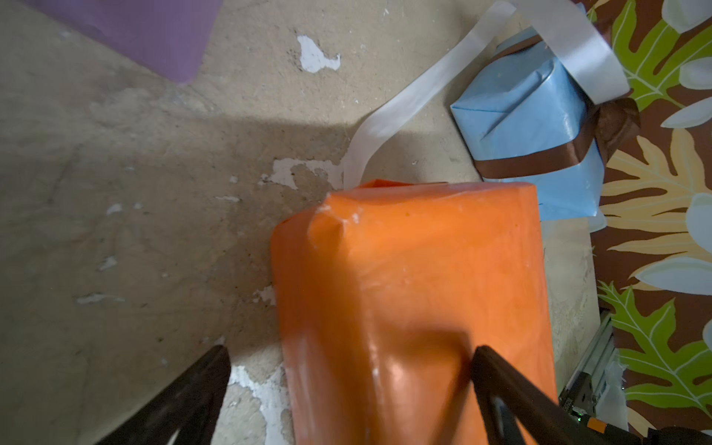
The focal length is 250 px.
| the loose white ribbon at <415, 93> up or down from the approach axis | up |
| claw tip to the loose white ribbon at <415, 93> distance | 0.194 m |
